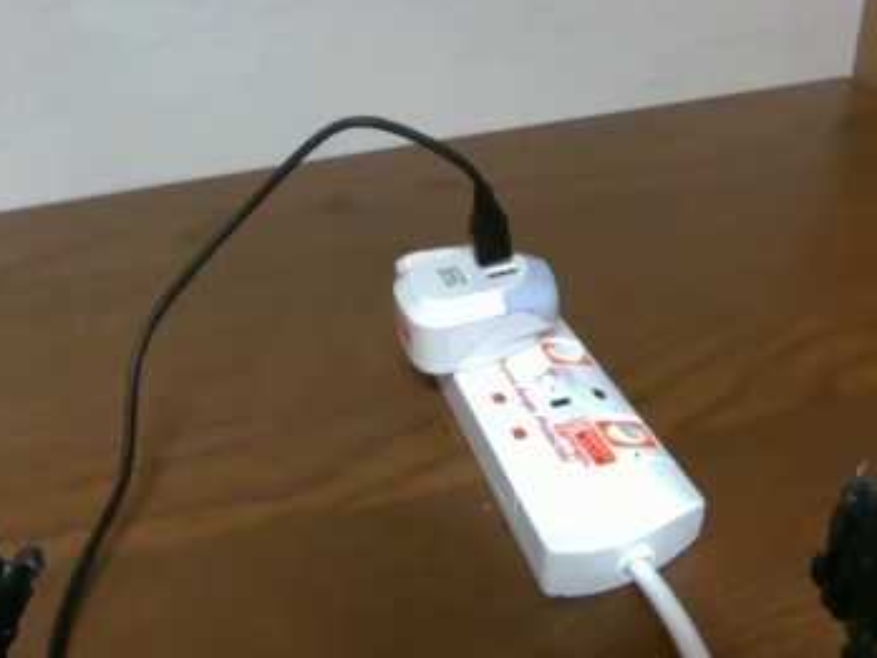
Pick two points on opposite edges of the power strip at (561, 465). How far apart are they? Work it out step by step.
Real size ≈ 6.7 cm
Edges: (496, 498), (645, 424)
Size in pixels = √((645 − 496)² + (498 − 424)²) = 166 px
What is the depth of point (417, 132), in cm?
58.4
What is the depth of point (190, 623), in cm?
28.5
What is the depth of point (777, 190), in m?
0.538
